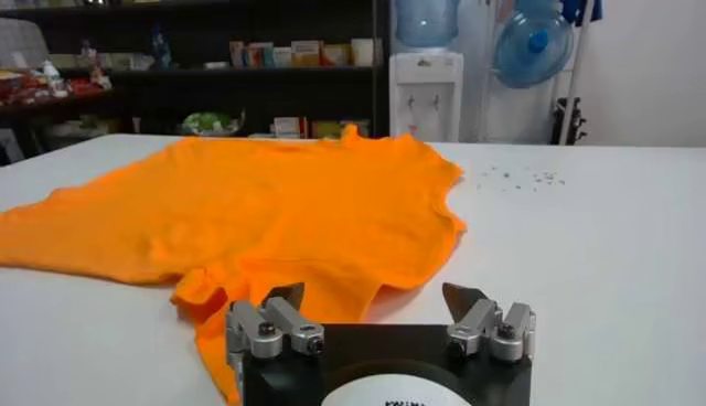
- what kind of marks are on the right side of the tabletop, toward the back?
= there's a scatter of small dark specks on the surface.
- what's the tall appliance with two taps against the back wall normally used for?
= it's normally used for dispensing drinking water.
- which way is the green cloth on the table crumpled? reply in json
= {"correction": "the cloth on the table is orange, not green", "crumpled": "it's mostly spread out, with a bunched-up part at the near edge"}
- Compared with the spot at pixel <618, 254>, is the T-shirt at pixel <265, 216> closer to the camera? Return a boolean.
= False
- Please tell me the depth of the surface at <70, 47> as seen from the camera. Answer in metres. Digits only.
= 2.18
